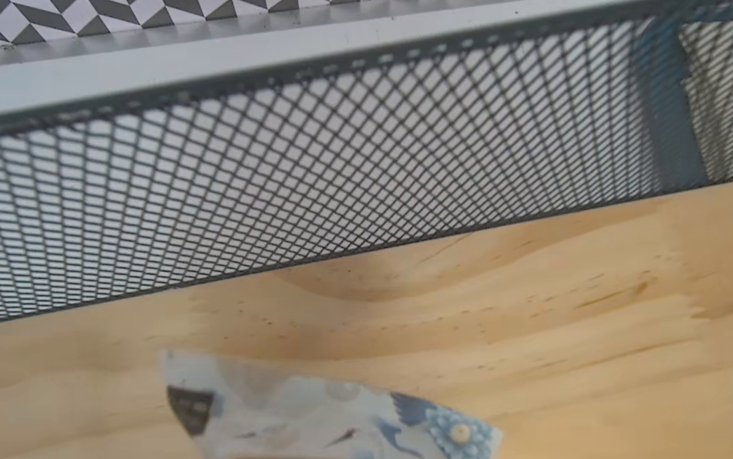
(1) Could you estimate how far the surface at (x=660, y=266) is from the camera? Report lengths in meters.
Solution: The camera is 0.17 meters from the surface at (x=660, y=266).
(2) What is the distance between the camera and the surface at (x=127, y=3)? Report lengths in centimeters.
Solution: Close to 33 centimeters.
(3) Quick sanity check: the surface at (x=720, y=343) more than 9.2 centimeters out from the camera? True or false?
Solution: true
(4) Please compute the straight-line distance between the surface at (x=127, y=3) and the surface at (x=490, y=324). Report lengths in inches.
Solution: Somewhere around 13 inches.
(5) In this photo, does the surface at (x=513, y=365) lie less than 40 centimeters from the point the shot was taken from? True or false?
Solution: true
